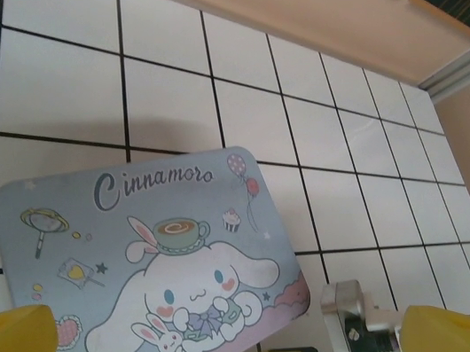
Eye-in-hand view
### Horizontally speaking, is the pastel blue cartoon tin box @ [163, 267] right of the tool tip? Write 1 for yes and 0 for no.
0

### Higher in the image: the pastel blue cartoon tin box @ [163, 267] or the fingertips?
the pastel blue cartoon tin box @ [163, 267]

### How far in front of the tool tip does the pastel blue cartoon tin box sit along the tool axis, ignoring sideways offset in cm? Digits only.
9.1

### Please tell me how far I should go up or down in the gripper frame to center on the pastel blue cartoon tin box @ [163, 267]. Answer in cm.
down 5.4

